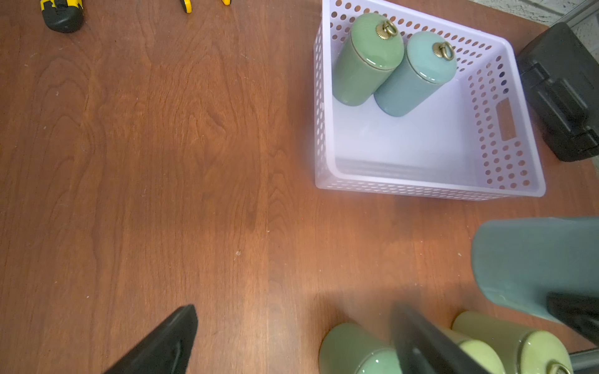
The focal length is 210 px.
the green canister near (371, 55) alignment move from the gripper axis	10 centimetres to the right, then 11 centimetres up
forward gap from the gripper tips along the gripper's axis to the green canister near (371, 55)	25 centimetres
